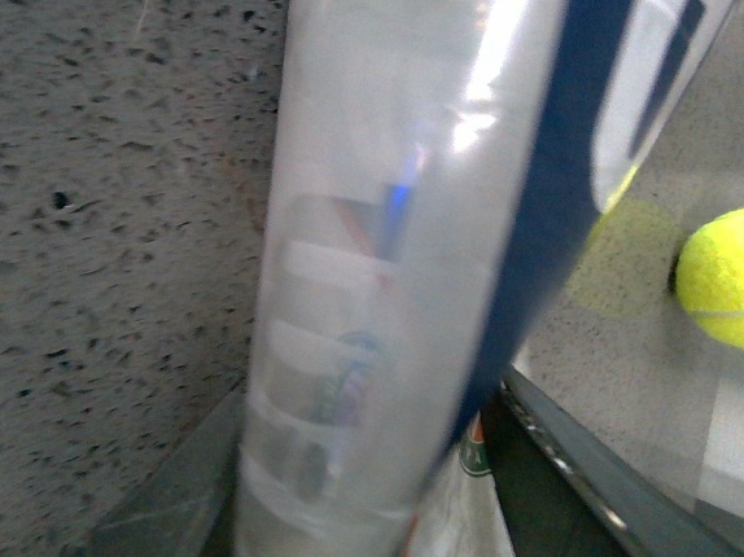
Question: Looking at this frame, should the TCP go left to align with the tennis ball at (x=710, y=262)?
Answer: no

Question: Measured only along the gripper's pointing direction, how far away from the fingertips is the tennis ball at (x=710, y=262)? Answer in a sentence.
Answer: The gripper's remaining advance to be level with the tennis ball at (x=710, y=262) is 11.6 centimetres.

